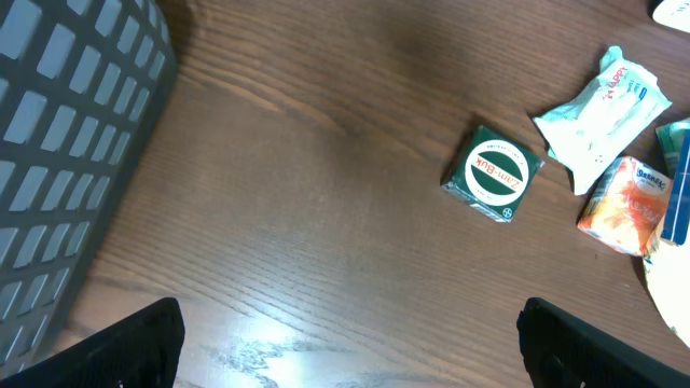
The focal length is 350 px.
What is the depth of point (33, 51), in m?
0.16
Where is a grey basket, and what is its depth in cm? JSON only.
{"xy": [90, 66], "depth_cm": 19.6}
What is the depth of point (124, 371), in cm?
7.3
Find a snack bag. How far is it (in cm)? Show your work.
Position in the image: (629, 203)
Edge pixels: (607, 244), (648, 167)
Size in pixels = √((648 − 607)² + (244 − 167)²) = 87 px
Real size ≈ 7.5 cm
Depth = focal length × real size / size in pixels = 350 × 7.5 / 87 = 30.2 cm
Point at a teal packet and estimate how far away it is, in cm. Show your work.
Position in the image: (487, 181)
Edge pixels: (459, 155), (523, 192)
Size in pixels = √((523 − 459)² + (192 − 155)²) = 74 px
Real size ≈ 6.3 cm
Depth = focal length × real size / size in pixels = 350 × 6.3 / 74 = 29.8 cm
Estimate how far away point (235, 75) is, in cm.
31.9
